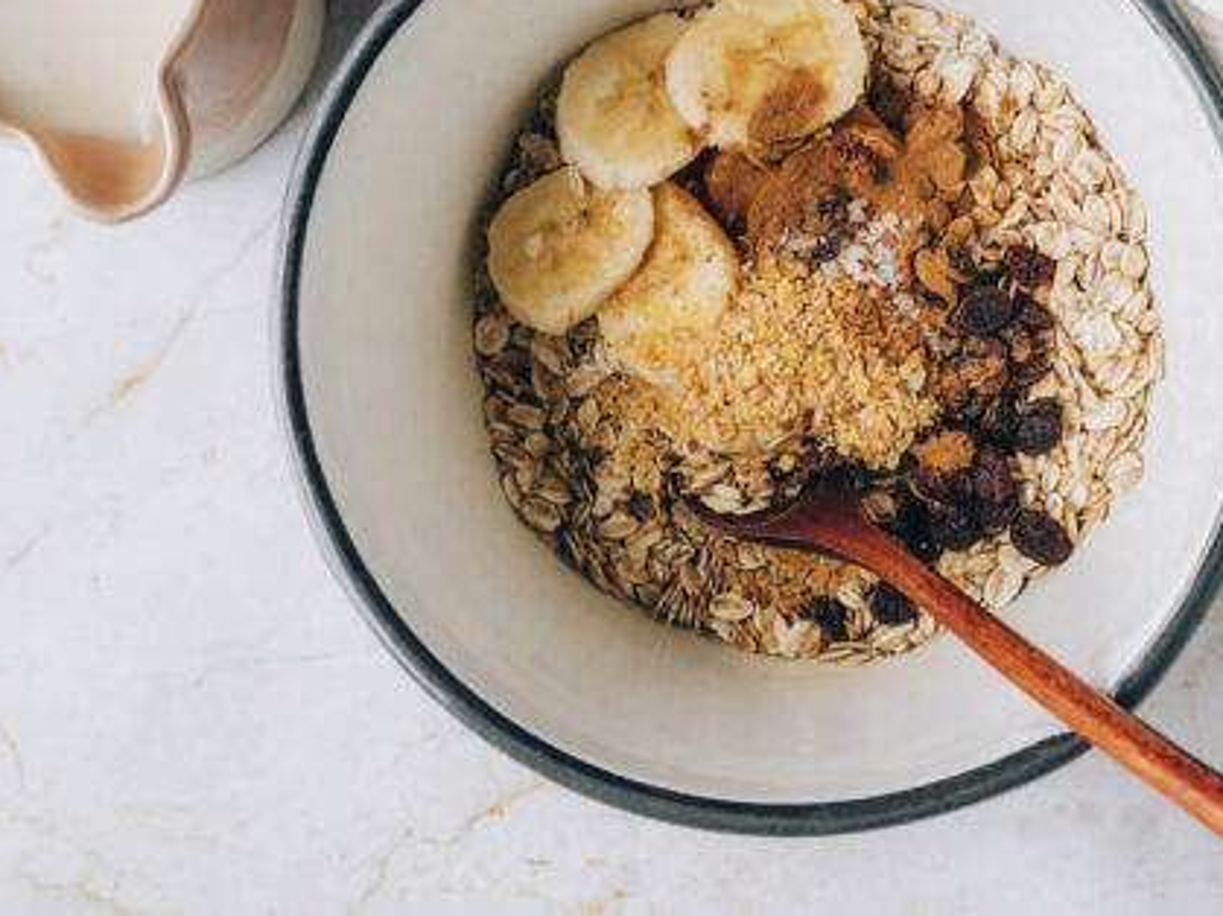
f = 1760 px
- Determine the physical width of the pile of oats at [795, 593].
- 0.120 m, roughly.
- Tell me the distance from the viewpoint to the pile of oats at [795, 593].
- It's about 0.321 m away.
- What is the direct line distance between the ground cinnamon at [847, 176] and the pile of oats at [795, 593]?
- That's roughly 0.077 m.
